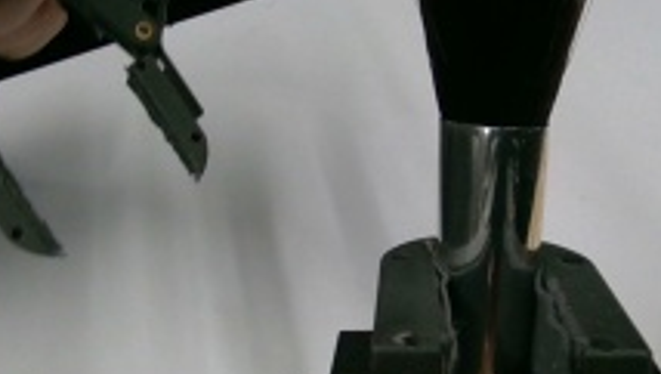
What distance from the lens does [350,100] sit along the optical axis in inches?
15.84

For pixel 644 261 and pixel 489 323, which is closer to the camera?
pixel 489 323

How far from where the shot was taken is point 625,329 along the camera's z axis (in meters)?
0.072

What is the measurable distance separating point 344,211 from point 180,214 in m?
0.092

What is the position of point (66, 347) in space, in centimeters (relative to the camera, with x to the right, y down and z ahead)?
(-12.3, 7.7, 32.8)

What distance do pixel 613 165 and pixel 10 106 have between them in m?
0.397

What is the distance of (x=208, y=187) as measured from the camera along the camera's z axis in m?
0.382

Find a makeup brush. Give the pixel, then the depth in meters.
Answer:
(498, 60), 0.080 meters

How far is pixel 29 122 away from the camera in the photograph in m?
0.474

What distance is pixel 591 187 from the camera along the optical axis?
1.010ft

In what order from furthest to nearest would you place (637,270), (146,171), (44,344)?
(146,171)
(44,344)
(637,270)

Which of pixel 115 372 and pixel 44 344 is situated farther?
pixel 44 344

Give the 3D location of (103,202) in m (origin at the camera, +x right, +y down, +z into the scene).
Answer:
(-0.126, 0.010, 0.396)

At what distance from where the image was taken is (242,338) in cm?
30.2

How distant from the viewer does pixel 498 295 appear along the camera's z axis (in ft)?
0.282

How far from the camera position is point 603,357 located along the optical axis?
0.068 metres

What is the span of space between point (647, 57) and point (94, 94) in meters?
0.352

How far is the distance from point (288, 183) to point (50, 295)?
13.3 centimetres
